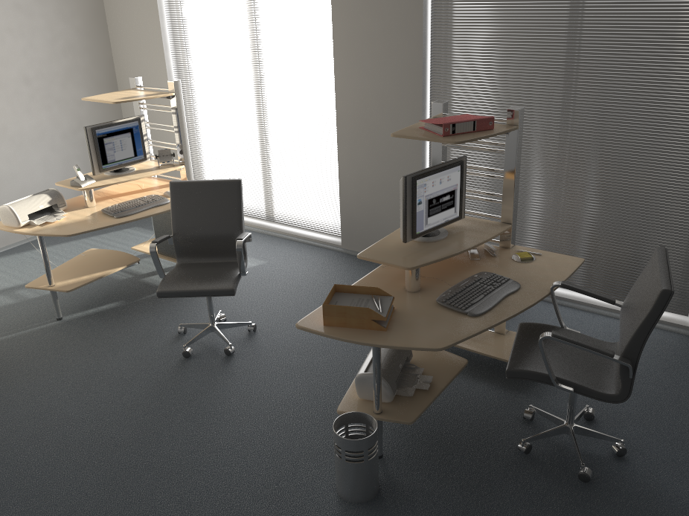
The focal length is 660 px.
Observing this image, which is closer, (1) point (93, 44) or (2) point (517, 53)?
(2) point (517, 53)

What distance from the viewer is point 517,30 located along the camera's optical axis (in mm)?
4388

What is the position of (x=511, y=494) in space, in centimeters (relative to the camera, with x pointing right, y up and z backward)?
(79, -111, -314)

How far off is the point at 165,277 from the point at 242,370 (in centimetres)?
77

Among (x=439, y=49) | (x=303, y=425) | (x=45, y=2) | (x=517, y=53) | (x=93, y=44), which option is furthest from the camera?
(x=93, y=44)

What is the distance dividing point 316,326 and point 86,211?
2.55 metres

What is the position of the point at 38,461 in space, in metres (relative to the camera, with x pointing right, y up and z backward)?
(-1.61, -1.07, -3.47)

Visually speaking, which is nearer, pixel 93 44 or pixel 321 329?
pixel 321 329

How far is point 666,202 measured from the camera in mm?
4239

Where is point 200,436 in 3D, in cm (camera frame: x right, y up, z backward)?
(-78, -97, -360)

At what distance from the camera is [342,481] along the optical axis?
3097 mm

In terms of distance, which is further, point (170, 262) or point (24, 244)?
point (24, 244)

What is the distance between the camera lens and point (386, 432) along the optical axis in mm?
3578

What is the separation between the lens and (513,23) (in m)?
4.39

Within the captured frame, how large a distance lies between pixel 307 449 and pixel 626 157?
273 cm

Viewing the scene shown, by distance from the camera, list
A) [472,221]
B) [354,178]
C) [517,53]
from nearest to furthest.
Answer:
[472,221]
[517,53]
[354,178]

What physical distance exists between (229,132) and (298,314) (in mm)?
2271

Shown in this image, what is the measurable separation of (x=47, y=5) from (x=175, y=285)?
143 inches

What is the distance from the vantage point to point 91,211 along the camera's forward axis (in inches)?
192

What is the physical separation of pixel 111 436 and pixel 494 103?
3.29 meters

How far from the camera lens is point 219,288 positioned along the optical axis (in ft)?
13.3

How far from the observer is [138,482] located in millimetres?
3293

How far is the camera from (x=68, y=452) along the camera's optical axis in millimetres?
3523
